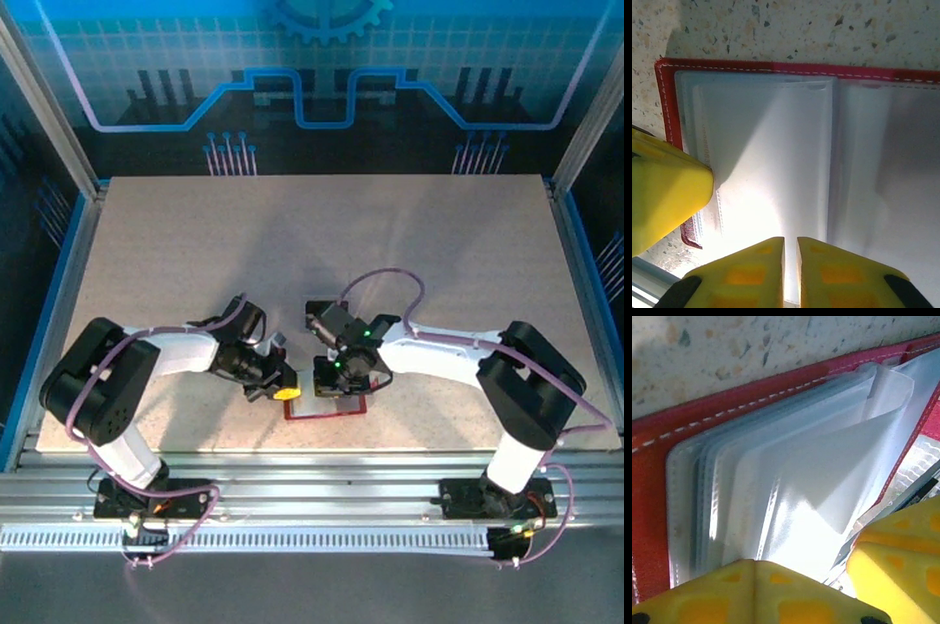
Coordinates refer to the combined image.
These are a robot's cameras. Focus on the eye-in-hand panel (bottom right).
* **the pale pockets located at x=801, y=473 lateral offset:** Right: 13 millimetres
